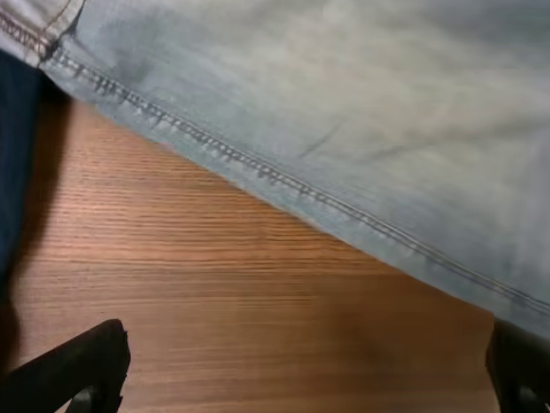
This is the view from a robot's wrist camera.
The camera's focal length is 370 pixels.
Range to pixel (500, 37)? Report lengths in millimetres. Tell me briefly. Pixel (500, 37) sits about 255 mm away.
Along the viewing direction, how far away is pixel (229, 22)? Report lengths in millimetres. Tell me briefly. The camera is 247 mm from pixel (229, 22).
Do you think pixel (80, 391) or pixel (48, 161) is closer to the camera? Tell me briefly. Pixel (80, 391) is nearer.
Give the depth of pixel (510, 70) relative to the camera. Report lengths in millimetres. Tell me briefly. 254 mm from the camera.
Estimate the true distance between pixel (500, 37) and pixel (510, 70). Report lengths in millimetres. Tell me briefly. It comes to 26 mm.
So how far away from us is pixel (21, 95) in this picture? Report lengths in millimetres. Tell me briefly. It's roughly 215 mm from the lens.
